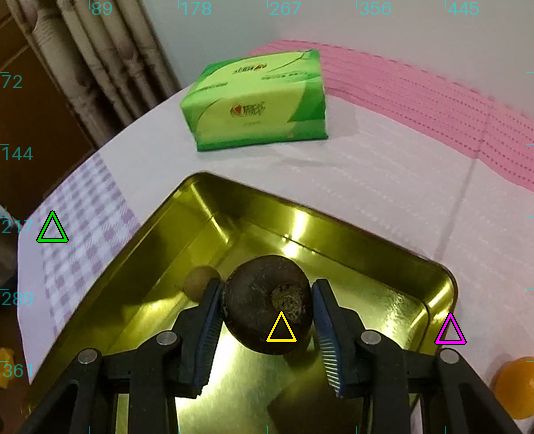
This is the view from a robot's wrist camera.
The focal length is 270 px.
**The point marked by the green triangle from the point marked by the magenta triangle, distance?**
42 centimetres.

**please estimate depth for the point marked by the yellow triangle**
10 centimetres.

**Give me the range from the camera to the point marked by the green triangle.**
27 centimetres.

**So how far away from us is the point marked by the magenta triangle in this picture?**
13 centimetres.

